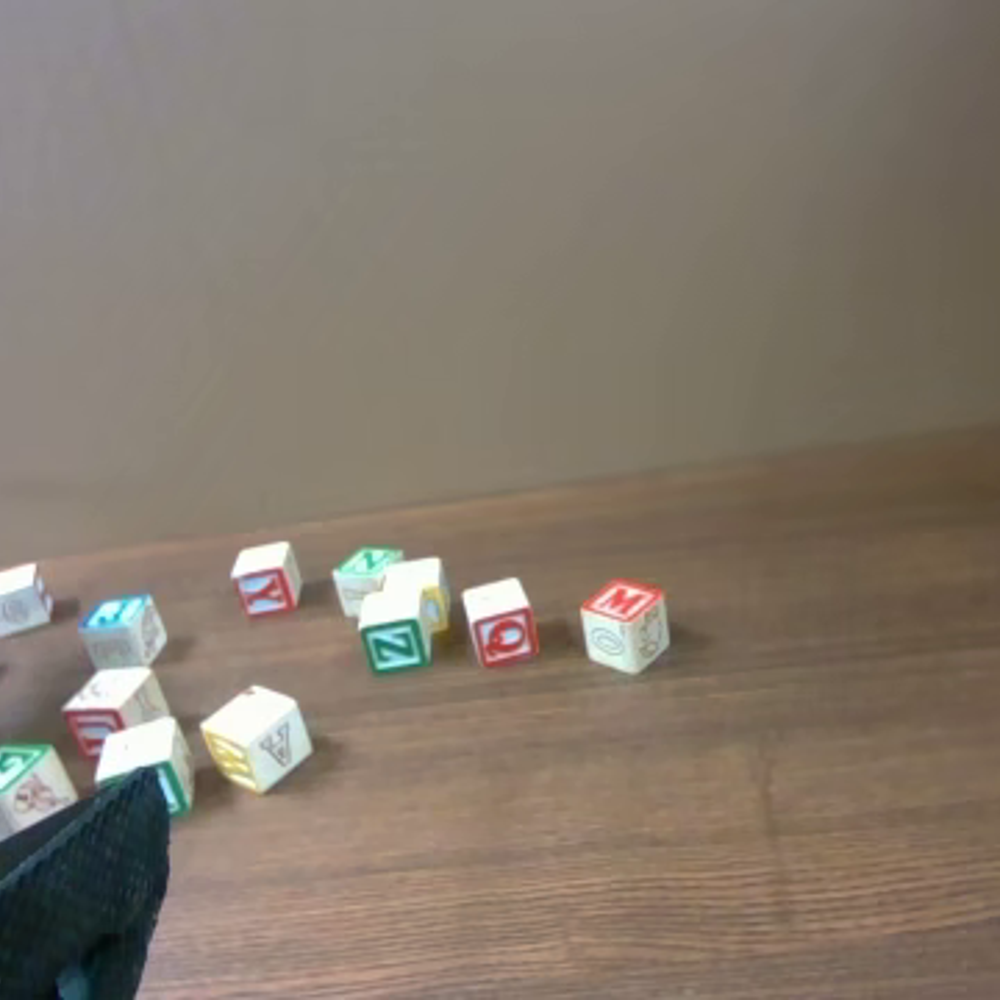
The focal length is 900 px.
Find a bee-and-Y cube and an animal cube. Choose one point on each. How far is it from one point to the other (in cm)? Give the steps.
Bee-and-Y cube: at (120, 698), depth ≈ 41.5 cm
Animal cube: at (256, 734), depth ≈ 38.1 cm
Offset in the image plane ≈ 7.7 cm
Depth offset = 41.5 - 38.1 = 3.4 cm
Straight-line distance = sqrt(offset in the image plane^2 + depth offset^2) = sqrt(7.7^2 + 3.4^2) = 8.4 cm
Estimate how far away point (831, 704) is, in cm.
39.1
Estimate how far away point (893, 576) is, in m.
0.477
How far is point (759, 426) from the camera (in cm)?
63.3
